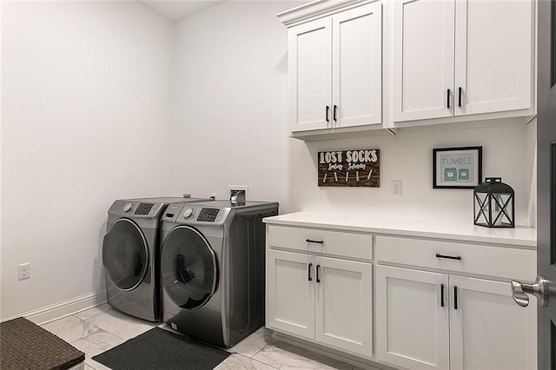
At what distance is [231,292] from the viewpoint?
6.98ft

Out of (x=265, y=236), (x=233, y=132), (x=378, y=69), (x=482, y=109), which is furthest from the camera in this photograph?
(x=233, y=132)

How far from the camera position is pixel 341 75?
212 centimetres

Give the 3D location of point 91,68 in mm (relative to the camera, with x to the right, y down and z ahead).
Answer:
(-1666, -1045, 2783)

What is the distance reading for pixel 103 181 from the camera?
113 inches

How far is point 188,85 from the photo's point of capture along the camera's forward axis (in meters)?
3.42

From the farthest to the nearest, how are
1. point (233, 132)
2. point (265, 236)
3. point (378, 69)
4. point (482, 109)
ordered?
point (233, 132), point (265, 236), point (378, 69), point (482, 109)

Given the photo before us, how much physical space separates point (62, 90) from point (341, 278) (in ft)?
8.69

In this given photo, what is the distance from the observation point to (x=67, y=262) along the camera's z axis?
2.61 m

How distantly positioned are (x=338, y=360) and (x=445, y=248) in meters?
1.00

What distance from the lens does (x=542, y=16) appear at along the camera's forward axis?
0.72 m

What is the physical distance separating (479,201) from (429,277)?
0.58m

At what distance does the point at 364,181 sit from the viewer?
7.75 feet

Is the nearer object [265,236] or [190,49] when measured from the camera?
[265,236]

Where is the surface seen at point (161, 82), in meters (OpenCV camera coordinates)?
(-1.28, -1.12, 3.41)

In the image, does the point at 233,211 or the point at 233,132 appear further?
the point at 233,132

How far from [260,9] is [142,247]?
2346mm

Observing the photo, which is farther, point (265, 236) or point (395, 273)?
point (265, 236)

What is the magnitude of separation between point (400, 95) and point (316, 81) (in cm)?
60

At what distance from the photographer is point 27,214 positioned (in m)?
2.36

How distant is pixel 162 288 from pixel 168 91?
7.13ft

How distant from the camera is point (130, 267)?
253cm

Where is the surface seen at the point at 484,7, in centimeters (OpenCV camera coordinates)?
(110, -95, 166)
